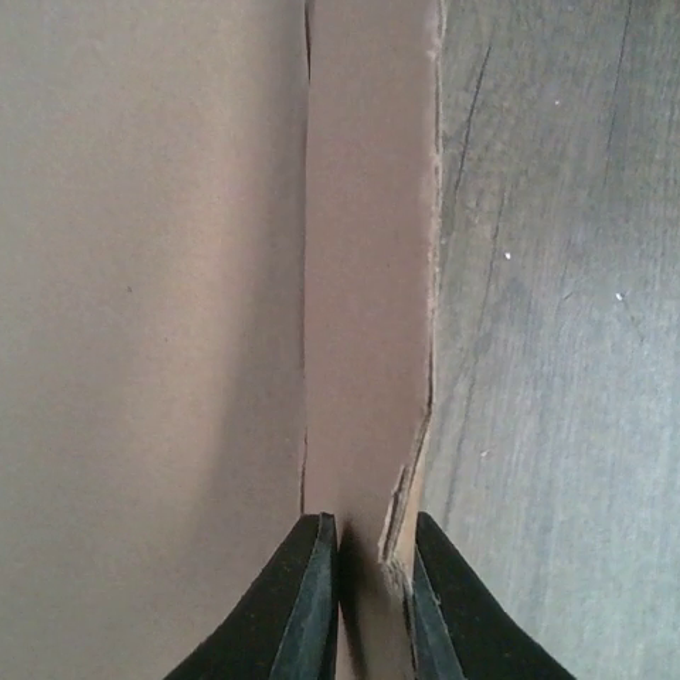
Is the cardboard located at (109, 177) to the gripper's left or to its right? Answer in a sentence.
The cardboard located at (109, 177) is positioned to the gripper's left.

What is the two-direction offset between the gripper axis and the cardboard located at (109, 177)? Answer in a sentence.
To line the gripper up with the cardboard located at (109, 177) in its own frame, it should move 8.1 centimeters to the left and 4.6 centimeters up.

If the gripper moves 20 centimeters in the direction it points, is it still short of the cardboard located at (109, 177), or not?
No

